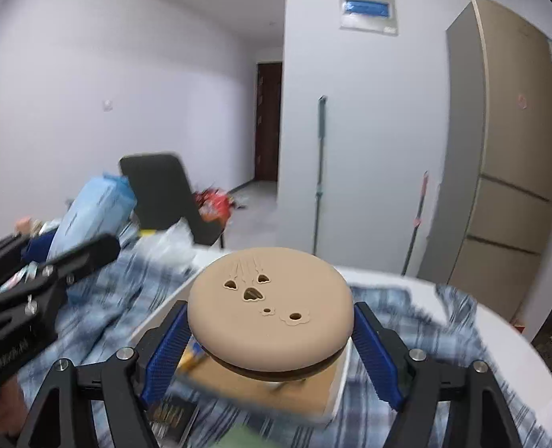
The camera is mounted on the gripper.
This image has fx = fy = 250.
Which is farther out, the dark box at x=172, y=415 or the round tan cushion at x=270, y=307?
The dark box
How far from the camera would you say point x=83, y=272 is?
96mm
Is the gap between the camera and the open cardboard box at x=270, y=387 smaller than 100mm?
No
